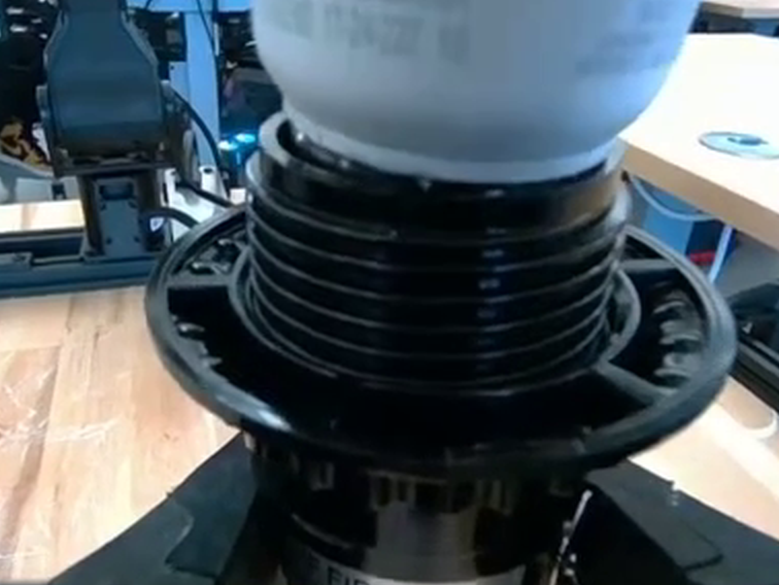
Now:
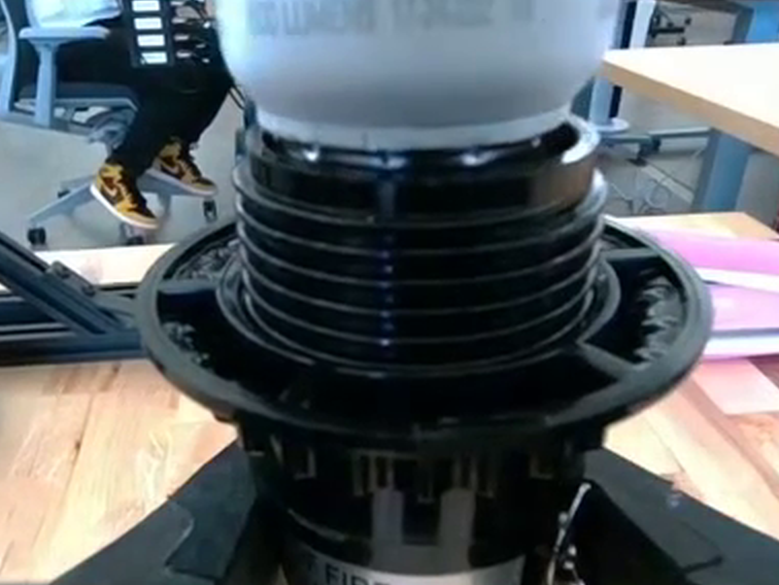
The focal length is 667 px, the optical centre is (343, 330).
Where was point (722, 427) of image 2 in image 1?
hidden
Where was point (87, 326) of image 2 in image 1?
out of view
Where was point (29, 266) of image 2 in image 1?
out of view
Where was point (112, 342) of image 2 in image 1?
out of view
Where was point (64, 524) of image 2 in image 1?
out of view
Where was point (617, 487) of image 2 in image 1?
on the gripper
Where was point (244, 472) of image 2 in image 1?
on the gripper
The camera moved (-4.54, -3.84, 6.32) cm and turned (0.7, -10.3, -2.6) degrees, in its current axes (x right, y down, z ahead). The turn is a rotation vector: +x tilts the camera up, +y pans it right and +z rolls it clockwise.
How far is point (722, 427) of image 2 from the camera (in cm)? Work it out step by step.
Match in image 1: hidden, so can't triangulate
Depth by eye ≈ 34.2 cm
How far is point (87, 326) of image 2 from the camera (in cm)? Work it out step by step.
Match in image 1: out of view, so can't triangulate
Depth by eye ≈ 37.8 cm
